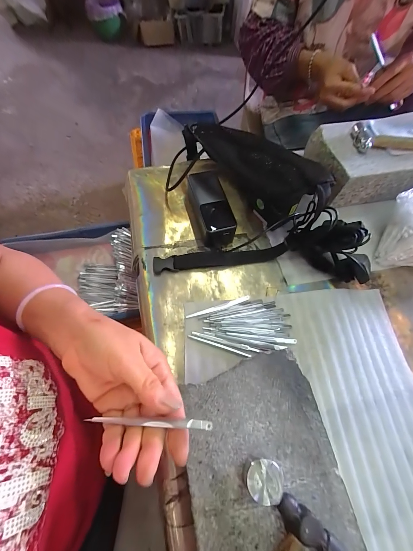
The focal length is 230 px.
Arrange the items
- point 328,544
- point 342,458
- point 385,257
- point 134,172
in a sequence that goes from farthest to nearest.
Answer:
1. point 134,172
2. point 385,257
3. point 342,458
4. point 328,544

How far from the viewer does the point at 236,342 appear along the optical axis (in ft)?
1.10

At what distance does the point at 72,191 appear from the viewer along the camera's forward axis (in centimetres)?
119.0

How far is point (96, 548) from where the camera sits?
309 millimetres

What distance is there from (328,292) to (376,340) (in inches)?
3.72

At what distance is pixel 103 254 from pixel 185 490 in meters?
0.61

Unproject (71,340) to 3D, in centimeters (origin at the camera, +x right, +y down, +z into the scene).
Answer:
(-12.3, 5.8, 21.2)

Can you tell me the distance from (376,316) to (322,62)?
56.7 cm

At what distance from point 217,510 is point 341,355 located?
0.773ft

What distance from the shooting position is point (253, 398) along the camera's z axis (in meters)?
0.26

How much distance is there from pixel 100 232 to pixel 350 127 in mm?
640

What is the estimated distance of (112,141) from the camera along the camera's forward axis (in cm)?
143.3

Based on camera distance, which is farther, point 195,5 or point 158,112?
point 195,5

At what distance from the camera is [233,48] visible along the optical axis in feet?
5.95

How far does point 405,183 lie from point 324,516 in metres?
0.53

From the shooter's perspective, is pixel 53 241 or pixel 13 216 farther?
pixel 13 216

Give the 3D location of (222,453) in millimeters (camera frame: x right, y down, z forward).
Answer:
(17, 182, 240)

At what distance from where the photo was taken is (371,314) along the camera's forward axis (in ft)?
1.18

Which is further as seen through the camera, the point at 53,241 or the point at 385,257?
the point at 53,241

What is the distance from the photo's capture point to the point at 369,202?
1.544ft

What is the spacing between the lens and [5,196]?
115.6cm

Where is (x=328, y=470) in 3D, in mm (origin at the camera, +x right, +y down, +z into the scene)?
(124, 197, 236)

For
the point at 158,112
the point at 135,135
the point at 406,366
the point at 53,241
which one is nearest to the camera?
the point at 406,366
